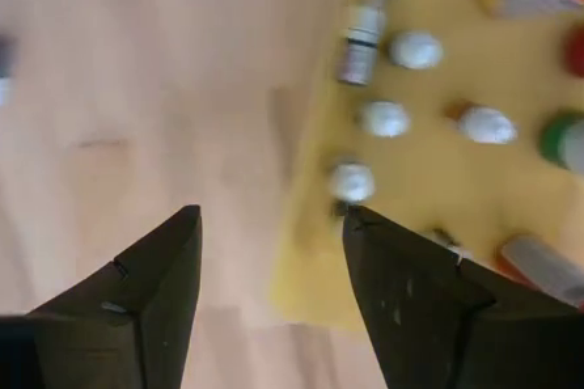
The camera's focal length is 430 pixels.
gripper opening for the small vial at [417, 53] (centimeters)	2
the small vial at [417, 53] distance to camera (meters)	0.20
